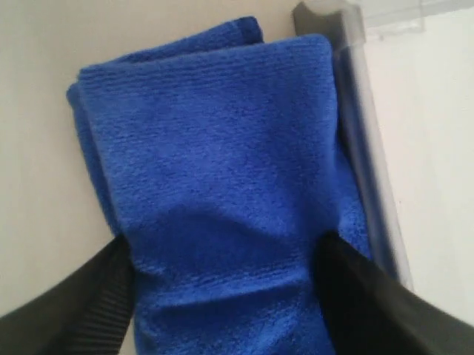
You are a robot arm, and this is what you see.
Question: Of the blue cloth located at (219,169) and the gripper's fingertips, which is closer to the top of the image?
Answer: the blue cloth located at (219,169)

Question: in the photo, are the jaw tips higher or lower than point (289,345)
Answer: higher

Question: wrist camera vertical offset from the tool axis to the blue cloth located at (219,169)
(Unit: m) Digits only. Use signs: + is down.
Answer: -0.034

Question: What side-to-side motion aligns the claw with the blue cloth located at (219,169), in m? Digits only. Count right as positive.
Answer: -0.004

